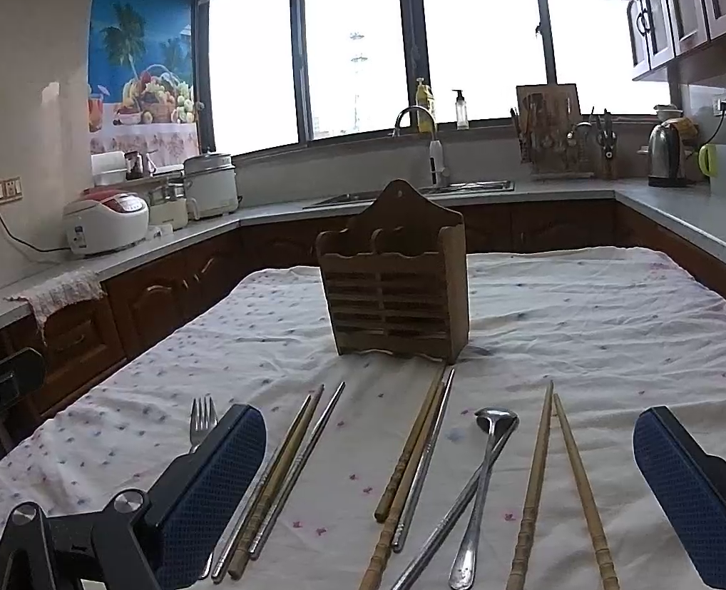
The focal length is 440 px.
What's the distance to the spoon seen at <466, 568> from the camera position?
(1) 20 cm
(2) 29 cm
1
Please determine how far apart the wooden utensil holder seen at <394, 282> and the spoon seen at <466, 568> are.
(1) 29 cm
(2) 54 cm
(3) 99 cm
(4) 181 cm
1
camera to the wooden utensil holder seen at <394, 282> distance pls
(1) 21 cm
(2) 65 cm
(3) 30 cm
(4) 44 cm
4
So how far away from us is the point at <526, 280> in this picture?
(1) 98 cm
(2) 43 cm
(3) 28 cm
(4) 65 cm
4
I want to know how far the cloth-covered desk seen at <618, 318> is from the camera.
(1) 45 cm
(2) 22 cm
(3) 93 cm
1
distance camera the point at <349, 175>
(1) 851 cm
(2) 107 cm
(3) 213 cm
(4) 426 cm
3
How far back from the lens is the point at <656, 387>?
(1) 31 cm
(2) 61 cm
1
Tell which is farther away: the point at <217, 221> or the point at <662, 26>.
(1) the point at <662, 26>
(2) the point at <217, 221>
2
